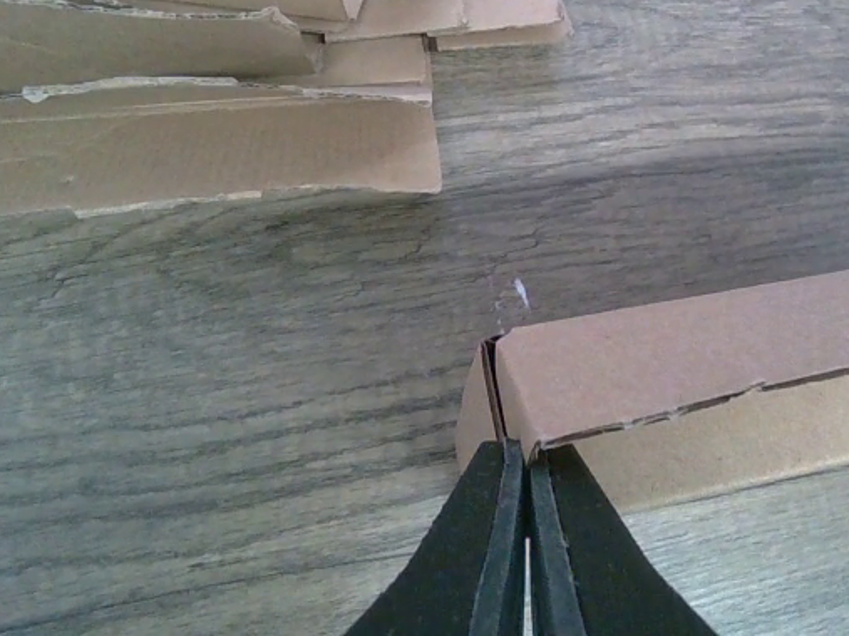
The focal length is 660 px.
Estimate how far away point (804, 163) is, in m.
0.284
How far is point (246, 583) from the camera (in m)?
0.201
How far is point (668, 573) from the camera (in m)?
0.218
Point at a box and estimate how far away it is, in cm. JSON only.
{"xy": [707, 394], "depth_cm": 9.1}
